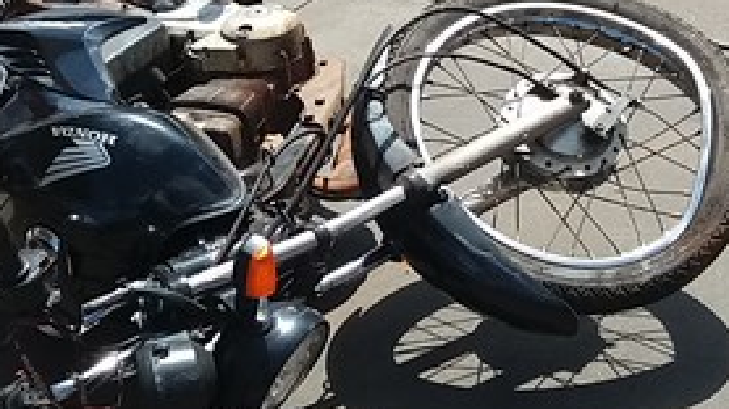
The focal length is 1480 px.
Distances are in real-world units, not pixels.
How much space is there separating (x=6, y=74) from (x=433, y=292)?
118 cm

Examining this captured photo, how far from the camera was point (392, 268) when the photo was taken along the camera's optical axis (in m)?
3.85

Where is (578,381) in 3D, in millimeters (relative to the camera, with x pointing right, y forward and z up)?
(479, 3346, -397)

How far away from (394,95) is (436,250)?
535mm

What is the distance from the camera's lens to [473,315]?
361cm

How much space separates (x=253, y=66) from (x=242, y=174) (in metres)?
0.53

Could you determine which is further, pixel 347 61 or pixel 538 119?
pixel 347 61

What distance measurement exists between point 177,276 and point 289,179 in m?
0.43

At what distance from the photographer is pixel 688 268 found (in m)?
3.28

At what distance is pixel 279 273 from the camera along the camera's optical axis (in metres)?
3.06

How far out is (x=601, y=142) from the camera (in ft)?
11.5

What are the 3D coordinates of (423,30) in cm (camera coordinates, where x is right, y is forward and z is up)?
(15, 372, 44)

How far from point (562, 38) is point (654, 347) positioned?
0.83 m

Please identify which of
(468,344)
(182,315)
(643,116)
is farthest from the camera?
(643,116)

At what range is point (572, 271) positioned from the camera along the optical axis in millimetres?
3261

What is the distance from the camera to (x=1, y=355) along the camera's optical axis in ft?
11.6

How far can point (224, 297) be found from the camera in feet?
9.69

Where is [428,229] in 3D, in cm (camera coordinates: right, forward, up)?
(14, 320, -5)

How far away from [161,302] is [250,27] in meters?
1.14

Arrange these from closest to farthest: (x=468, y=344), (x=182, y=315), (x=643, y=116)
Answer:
(x=182, y=315) → (x=468, y=344) → (x=643, y=116)

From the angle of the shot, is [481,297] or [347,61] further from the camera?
[347,61]

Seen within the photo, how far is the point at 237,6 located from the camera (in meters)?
4.02

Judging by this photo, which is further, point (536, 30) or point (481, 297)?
point (536, 30)
